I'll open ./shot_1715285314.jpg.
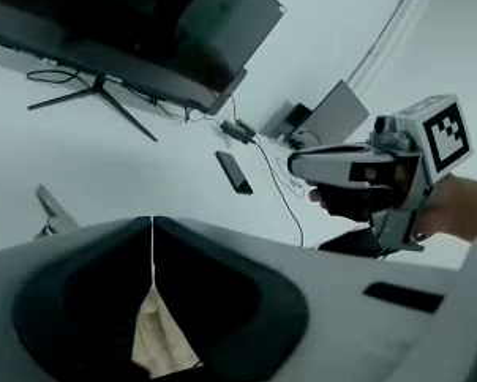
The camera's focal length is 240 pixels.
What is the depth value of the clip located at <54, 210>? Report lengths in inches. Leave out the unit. 11.6
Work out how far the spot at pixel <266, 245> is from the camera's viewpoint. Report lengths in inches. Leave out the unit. 3.7
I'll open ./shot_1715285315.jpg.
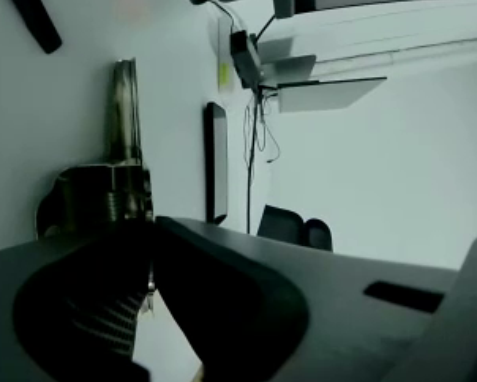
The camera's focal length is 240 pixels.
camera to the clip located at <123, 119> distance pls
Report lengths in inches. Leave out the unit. 4.8
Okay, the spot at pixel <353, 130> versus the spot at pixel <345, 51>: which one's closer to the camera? spot at pixel <345, 51>
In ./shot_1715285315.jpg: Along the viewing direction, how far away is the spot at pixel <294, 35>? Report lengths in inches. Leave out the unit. 32.1
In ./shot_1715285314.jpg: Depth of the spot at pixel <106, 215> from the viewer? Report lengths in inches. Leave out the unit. 14.5
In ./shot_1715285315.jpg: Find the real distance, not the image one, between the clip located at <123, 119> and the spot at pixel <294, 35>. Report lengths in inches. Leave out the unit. 36.4
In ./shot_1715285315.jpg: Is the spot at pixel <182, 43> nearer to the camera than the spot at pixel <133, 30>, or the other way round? spot at pixel <133, 30>
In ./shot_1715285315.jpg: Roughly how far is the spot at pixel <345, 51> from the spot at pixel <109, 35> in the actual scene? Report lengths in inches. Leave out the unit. 50.5
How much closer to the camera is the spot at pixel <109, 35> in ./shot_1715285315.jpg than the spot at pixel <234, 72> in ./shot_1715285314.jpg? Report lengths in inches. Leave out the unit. 19.4
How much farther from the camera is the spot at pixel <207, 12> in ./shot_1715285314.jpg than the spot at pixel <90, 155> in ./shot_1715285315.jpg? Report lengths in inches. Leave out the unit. 12.1
